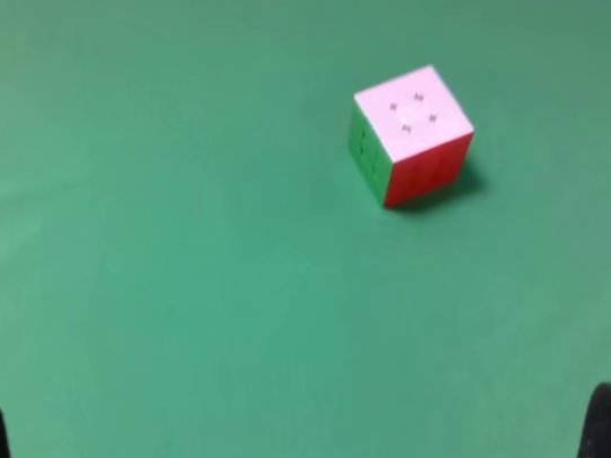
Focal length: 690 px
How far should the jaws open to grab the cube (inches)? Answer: 2.9 inches
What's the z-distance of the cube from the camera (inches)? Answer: 16.2 inches
